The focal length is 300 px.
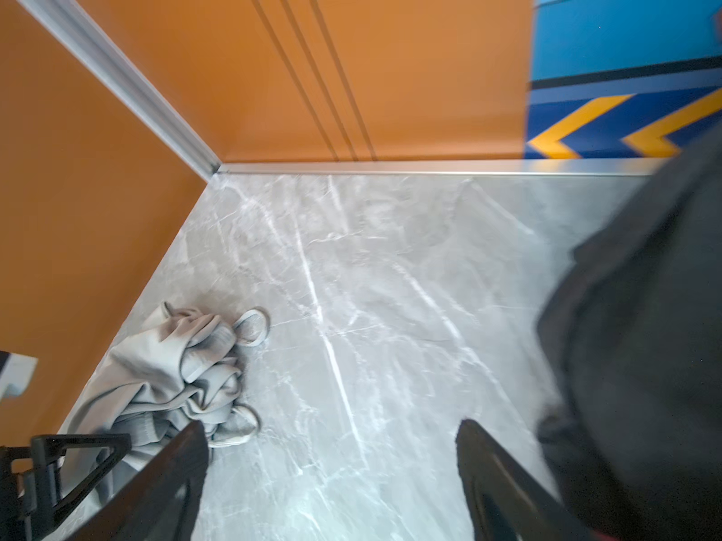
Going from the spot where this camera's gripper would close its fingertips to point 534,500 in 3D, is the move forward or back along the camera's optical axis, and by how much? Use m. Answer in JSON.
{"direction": "back", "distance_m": 0.028}

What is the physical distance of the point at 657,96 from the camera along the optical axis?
296 mm

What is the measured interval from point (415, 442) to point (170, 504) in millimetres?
244

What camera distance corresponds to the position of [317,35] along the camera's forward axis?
341 mm

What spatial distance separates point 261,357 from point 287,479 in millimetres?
130

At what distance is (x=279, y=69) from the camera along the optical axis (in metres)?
0.40

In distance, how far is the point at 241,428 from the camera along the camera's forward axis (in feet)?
1.13

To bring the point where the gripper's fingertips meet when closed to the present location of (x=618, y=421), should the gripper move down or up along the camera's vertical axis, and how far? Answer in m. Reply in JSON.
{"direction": "down", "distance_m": 0.037}

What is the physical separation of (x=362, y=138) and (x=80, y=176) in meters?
0.49

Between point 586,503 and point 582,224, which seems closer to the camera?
point 586,503

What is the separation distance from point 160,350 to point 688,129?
0.56 m

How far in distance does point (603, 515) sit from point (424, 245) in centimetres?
24.4

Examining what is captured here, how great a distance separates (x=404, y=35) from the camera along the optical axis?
0.31m

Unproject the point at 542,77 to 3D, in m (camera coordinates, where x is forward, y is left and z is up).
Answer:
(0.311, -0.175, 0.177)

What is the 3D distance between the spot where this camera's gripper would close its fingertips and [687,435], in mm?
200

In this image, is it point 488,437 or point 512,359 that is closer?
point 488,437

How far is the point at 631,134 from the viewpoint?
33.2 centimetres

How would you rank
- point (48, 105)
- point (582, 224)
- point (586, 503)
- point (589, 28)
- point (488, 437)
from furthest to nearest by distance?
point (48, 105), point (582, 224), point (589, 28), point (586, 503), point (488, 437)

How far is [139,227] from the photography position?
0.57 metres

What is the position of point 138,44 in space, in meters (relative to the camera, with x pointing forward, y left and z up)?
(0.441, 0.355, 0.337)

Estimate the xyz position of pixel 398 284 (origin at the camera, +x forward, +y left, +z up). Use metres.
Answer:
(0.356, -0.040, -0.015)

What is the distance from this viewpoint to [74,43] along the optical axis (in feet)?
1.41

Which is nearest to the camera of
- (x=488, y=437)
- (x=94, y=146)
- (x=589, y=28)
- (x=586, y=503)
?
(x=488, y=437)

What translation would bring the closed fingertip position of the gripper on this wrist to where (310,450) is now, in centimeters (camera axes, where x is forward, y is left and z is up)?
(21.3, 4.2, -12.2)

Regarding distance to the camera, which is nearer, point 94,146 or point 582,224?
point 582,224

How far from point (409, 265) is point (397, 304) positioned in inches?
1.86

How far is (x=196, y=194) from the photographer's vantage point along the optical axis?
0.67 meters
